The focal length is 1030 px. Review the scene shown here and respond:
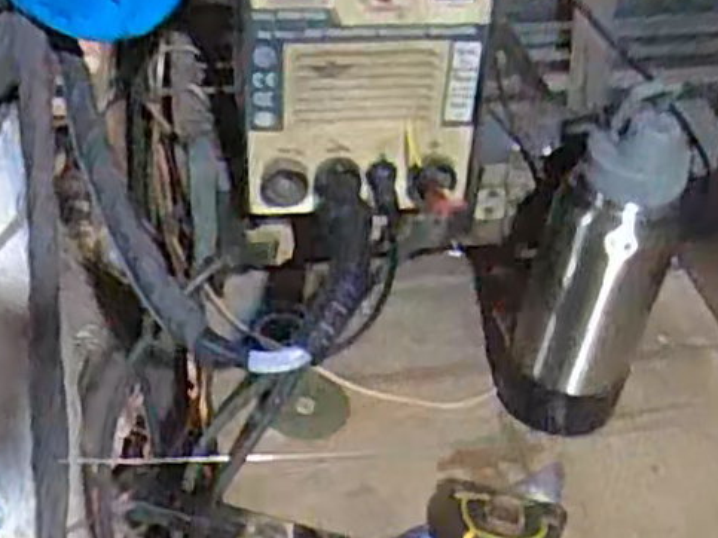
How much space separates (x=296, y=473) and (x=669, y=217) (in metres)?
0.326

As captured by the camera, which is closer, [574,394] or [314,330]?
[314,330]

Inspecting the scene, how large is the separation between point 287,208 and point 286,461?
0.646 ft

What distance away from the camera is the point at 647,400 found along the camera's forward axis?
861 millimetres

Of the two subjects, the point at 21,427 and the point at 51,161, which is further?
the point at 21,427

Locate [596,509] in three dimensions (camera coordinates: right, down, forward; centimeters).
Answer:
(18.1, 18.3, 78.3)

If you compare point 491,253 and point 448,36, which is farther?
point 491,253

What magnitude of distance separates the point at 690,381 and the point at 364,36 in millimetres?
423

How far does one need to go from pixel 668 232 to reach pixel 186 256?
40.7 centimetres

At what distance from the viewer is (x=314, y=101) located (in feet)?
2.286

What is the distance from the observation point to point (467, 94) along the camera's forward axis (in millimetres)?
711

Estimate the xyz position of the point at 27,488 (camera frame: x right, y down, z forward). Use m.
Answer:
(-0.326, 0.215, 0.989)

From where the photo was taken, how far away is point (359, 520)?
74.7 centimetres

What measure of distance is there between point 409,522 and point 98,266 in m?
0.503

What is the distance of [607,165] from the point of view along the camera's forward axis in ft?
2.280

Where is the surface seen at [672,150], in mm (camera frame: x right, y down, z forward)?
(205, -77, 687)

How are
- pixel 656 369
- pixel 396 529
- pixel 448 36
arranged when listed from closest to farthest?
1. pixel 448 36
2. pixel 396 529
3. pixel 656 369

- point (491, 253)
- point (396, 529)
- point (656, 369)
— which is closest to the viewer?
point (396, 529)

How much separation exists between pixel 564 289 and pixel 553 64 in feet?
3.645

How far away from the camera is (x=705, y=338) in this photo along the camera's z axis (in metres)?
0.924

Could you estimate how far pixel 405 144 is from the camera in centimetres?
72.5

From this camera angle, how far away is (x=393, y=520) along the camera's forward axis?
2.454 feet

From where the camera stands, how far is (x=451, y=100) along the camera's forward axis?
2.334ft
